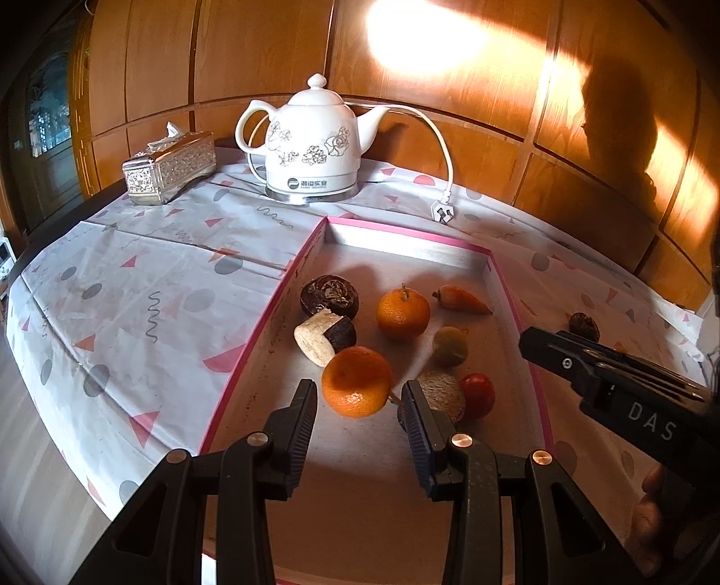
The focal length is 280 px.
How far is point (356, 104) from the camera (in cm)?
40.6
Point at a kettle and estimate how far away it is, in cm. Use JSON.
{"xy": [316, 141], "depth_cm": 31.7}
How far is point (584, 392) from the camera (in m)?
0.075
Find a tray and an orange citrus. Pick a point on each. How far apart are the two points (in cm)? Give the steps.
Tray: at (358, 520), depth ~ 11.6 cm
Orange citrus: at (358, 376), depth ~ 14.5 cm
Offset in the image plane ~ 7.6 cm
Depth offset = 14.5 - 11.6 = 2.9 cm
Total distance = sqrt(offset in the image plane**2 + depth offset**2) = sqrt(7.6**2 + 2.9**2) = 8.1 cm
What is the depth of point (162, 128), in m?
0.514
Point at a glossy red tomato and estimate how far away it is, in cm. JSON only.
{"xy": [478, 390], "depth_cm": 15.7}
